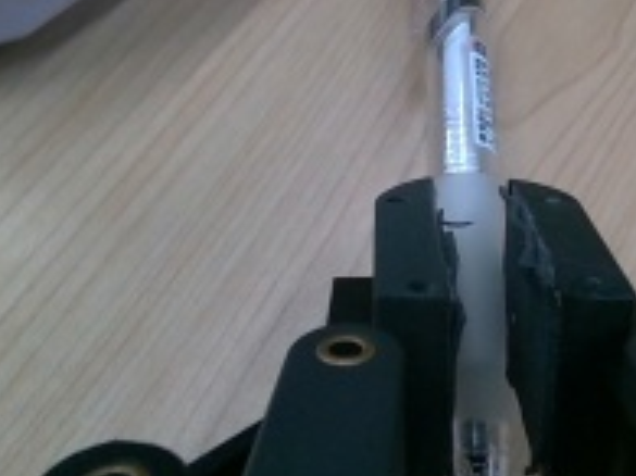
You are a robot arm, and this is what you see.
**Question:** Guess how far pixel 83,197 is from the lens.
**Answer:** I'd estimate 139mm.

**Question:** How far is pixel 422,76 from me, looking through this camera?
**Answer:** Depth: 140mm.

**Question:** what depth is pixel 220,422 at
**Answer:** Somewhere near 113mm.

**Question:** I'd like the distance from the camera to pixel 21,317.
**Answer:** Pixel 21,317 sits about 128mm away.

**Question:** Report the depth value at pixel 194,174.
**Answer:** Depth: 138mm.

